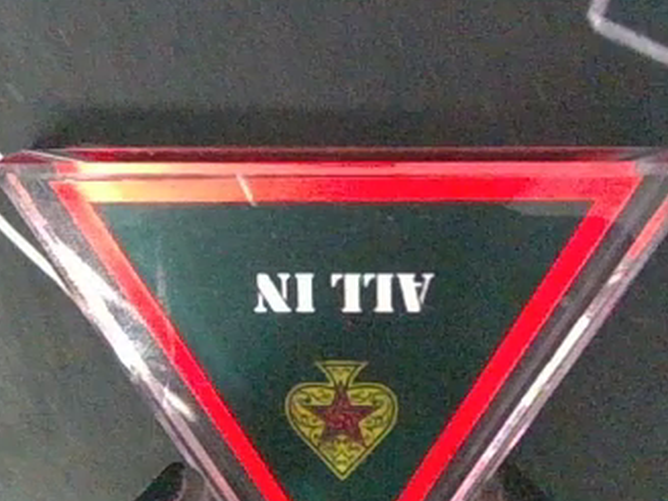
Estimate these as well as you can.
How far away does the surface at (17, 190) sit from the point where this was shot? About 7.7 centimeters
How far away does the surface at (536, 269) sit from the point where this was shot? About 7.7 centimeters
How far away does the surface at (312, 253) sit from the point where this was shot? About 7.7 centimeters
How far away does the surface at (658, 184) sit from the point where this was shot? About 7.4 centimeters
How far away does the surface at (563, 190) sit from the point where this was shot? About 7.4 centimeters
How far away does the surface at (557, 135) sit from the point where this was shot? About 8.5 centimeters
